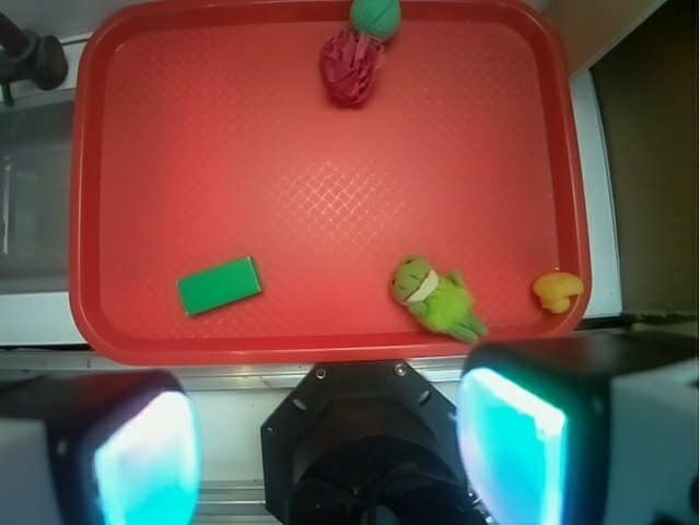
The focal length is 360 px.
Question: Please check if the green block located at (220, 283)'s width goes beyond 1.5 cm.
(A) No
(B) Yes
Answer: B

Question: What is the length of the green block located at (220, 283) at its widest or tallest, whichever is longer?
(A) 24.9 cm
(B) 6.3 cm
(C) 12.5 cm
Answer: B

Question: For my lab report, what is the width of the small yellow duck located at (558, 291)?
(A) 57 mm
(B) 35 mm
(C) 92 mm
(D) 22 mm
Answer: B

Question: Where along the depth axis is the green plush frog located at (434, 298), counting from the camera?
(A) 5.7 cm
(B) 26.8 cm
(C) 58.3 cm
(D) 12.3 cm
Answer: B

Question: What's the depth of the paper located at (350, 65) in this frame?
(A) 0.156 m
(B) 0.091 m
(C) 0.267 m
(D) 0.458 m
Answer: C

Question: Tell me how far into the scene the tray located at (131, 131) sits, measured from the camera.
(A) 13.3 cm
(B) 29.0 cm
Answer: B

